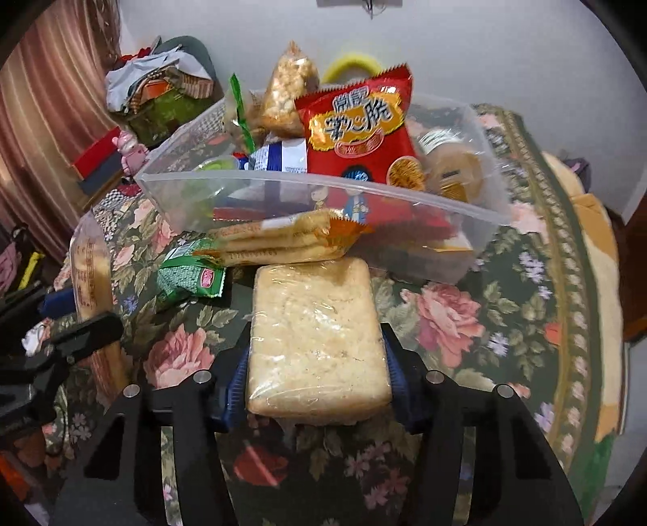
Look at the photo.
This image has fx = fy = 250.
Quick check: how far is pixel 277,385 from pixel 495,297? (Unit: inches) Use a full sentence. The segment joining pixel 277,385 and pixel 495,297 has a length of 5.7 inches.
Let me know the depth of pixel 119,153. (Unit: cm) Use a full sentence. Pixel 119,153 appears at a camera distance of 71.4 centimeters.
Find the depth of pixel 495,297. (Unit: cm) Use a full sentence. The range from the camera to pixel 495,297 is 13.5 centimeters.
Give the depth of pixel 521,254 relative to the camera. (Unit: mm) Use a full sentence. Pixel 521,254 is at a depth of 149 millimeters.
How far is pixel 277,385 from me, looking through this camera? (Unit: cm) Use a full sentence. In this image, the depth of pixel 277,385 is roughly 8.1 centimeters.
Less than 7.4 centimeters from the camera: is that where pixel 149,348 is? No
